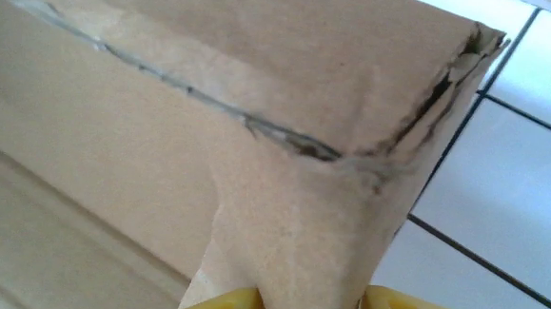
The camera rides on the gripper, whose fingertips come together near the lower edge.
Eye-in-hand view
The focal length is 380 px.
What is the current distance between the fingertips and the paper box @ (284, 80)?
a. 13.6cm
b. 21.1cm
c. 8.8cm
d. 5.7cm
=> d.
